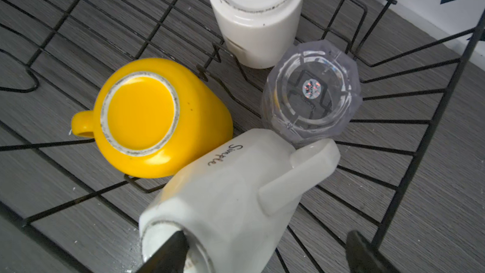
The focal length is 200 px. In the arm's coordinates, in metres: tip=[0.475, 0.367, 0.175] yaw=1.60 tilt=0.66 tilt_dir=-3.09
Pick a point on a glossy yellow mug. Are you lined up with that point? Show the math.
Glossy yellow mug: at (157, 119)
Where the gripper would land if lowered vertically: (271, 232)
Gap right in the picture ≈ -0.069 m
Gap up in the picture ≈ 0.057 m
Picture right, in the arm's axes = (cos(yaw), sin(yaw)) = (cos(1.60), sin(1.60)) = (-0.029, 1.000)
Picture up, in the arm's axes = (-sin(yaw), cos(yaw)) = (-1.000, -0.029)
Move = gap right * picture right + gap up * picture up = -0.069 * (-0.029, 1.000) + 0.057 * (-1.000, -0.029) = (-0.055, -0.071) m
New position = tip + move = (0.475, 0.367) + (-0.055, -0.071) = (0.420, 0.296) m
Length of the move = sqrt((-0.055)^2 + (-0.071)^2) = 0.090 m
Lined up (within 0.02 m)? 0.090 >= 0.02, so no
